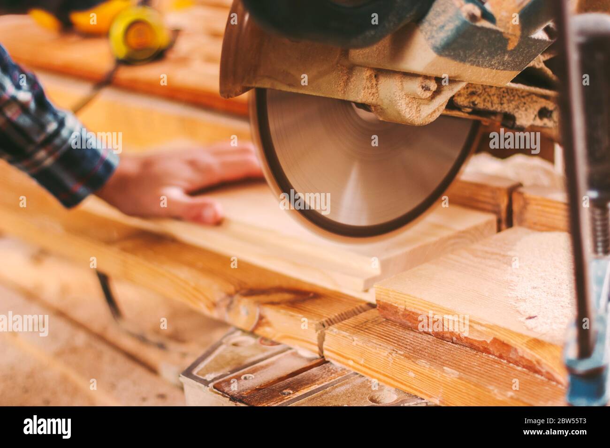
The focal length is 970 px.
Query: Need depth of the circular saw blade from the camera. Report lengths in centimetres. A rough figure will do. Return JSON.
Result: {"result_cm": 108}
